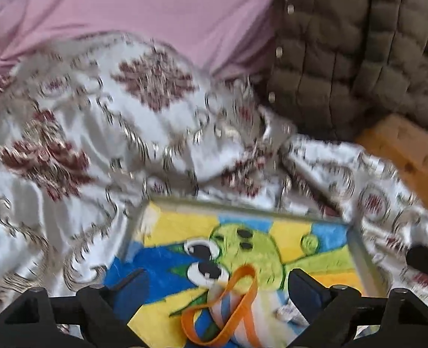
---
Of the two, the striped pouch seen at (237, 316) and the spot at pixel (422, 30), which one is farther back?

The spot at pixel (422, 30)

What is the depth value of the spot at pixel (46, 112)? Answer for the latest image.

410 millimetres

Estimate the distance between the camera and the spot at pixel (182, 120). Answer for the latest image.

514 millimetres

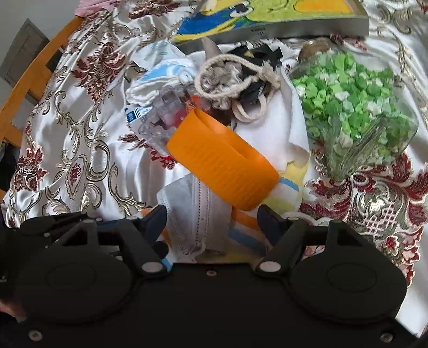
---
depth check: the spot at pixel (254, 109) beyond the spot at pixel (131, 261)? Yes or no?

Yes

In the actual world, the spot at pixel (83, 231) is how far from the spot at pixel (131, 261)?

37 millimetres

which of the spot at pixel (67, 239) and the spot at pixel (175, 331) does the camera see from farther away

The spot at pixel (67, 239)

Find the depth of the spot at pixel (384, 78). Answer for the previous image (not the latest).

533 millimetres

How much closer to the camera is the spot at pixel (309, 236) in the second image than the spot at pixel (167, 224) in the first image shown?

339 millimetres

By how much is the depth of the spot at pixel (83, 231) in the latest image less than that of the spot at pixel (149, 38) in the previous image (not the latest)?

565 millimetres

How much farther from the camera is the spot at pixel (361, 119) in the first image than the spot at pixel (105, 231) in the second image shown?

558 millimetres

